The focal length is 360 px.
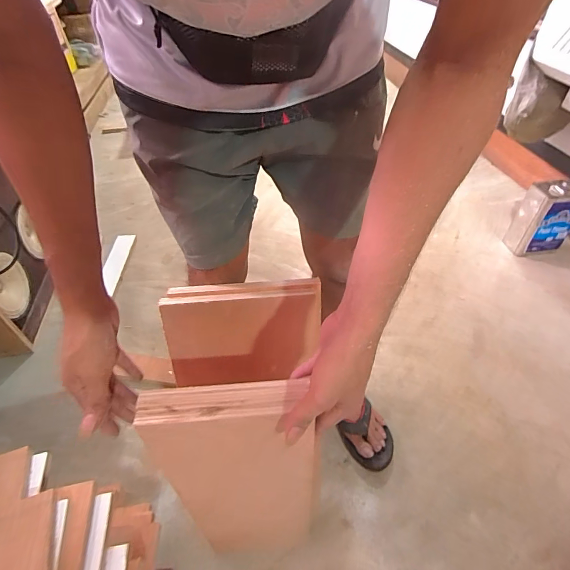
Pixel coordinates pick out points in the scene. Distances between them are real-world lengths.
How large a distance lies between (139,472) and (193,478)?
46.3cm

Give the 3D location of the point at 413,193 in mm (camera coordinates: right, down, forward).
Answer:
(107, -76, 297)

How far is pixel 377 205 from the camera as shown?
327 millimetres

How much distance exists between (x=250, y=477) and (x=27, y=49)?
481 mm

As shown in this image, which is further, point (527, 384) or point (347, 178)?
point (527, 384)

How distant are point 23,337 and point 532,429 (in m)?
1.370

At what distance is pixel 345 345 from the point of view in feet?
1.033

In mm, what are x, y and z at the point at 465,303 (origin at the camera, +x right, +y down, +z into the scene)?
(581, 59, 1148)

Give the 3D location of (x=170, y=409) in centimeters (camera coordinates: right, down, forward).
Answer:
(-11.7, 12.7, 36.5)

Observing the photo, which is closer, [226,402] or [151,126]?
[226,402]

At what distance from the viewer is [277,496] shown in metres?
0.477

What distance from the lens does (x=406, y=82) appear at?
0.320 metres

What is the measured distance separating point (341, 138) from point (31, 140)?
0.335 metres

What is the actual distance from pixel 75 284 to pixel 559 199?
1386mm

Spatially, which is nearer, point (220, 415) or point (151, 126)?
point (220, 415)

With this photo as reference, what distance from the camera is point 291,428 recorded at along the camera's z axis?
34.3cm

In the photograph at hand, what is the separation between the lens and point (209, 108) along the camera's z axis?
1.415 ft

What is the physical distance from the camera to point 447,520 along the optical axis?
721mm

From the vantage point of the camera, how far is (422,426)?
858 mm

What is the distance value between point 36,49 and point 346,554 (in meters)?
0.870

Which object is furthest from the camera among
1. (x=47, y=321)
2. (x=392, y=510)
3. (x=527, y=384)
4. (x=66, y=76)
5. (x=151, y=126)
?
(x=47, y=321)

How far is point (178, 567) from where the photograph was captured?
0.682 m

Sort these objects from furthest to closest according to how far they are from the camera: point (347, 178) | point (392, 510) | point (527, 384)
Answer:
point (527, 384)
point (392, 510)
point (347, 178)
